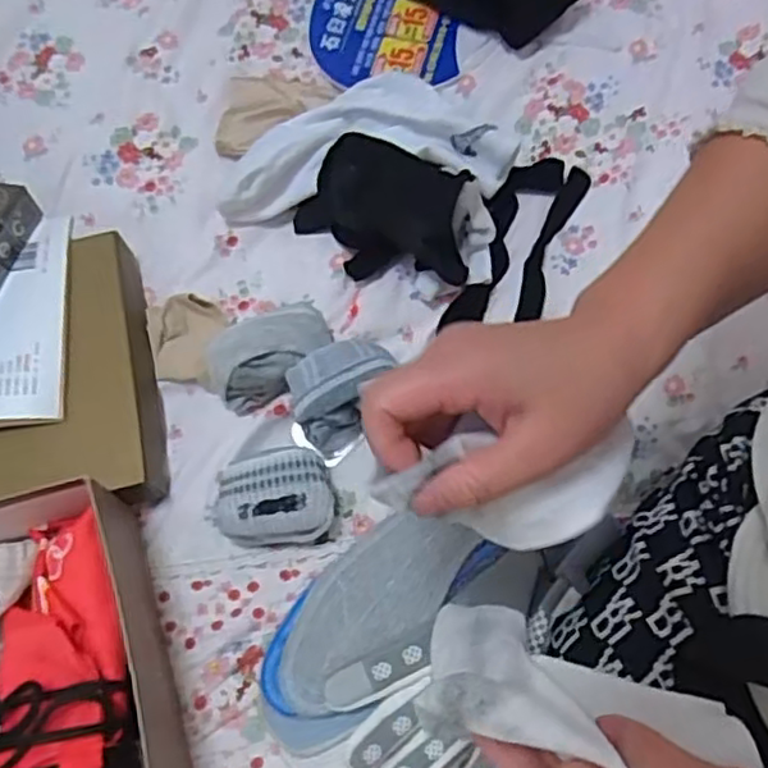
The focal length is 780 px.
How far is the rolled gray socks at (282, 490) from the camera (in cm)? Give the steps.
Edge pixels: (213, 504), (338, 504)
Actual size ≈ 8.6 cm
Size in the image = 338 - 213 = 125 px
Distance from the camera = focal length · actual size / size in the image = 780 · 8.6 / 125 = 53.7 cm
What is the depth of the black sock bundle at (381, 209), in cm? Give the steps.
Edge pixels: (296, 208), (456, 208)
Actual size ≈ 12.2 cm
Size in the image = 456 - 296 = 160 px
Distance from the camera = focal length · actual size / size in the image = 780 · 12.2 / 160 = 59.5 cm
